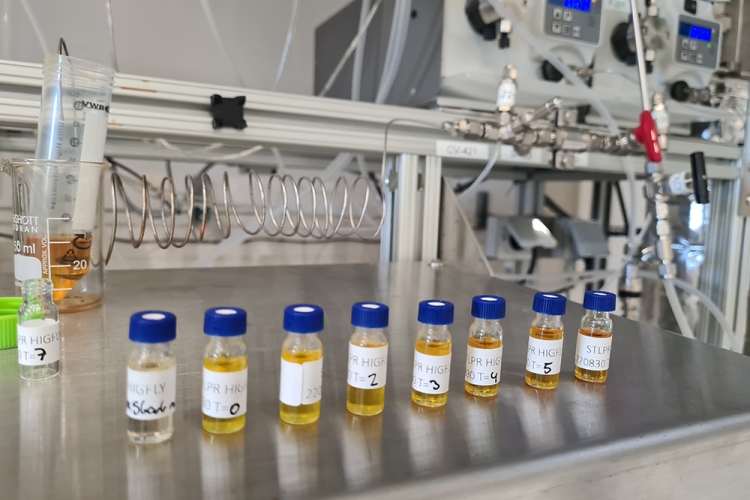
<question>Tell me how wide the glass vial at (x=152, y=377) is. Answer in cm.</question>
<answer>1.3 centimetres</answer>
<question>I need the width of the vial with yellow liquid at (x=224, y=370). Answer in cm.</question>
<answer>1.2 centimetres</answer>
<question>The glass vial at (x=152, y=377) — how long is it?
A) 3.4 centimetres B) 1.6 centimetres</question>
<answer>A</answer>
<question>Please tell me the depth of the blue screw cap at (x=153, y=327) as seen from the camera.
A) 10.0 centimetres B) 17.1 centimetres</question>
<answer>B</answer>
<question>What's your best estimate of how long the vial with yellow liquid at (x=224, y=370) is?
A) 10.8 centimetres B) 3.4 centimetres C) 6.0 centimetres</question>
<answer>B</answer>
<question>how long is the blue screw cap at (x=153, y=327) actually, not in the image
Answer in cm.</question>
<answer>1.2 centimetres</answer>
